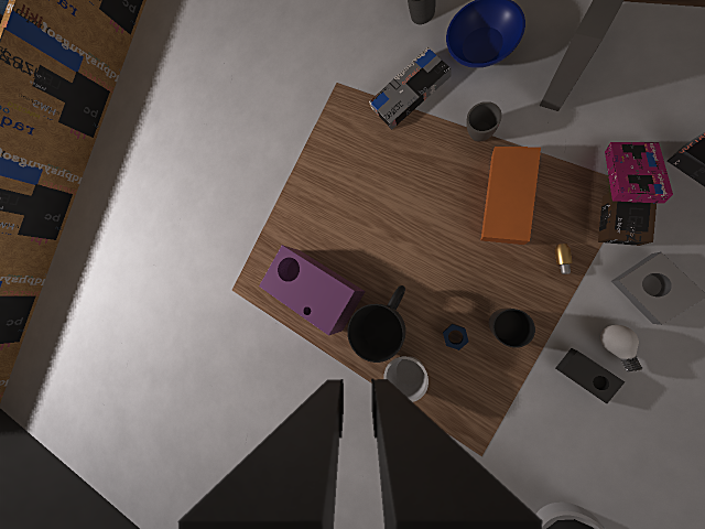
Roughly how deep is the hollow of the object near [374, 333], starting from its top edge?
59 mm.

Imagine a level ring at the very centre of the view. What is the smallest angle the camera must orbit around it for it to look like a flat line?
72°.

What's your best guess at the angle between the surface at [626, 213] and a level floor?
0°.

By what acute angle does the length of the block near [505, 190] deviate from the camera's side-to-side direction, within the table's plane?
81°.

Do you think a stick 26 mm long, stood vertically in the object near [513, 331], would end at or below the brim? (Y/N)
Y.

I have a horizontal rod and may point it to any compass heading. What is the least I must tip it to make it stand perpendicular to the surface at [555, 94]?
0°.

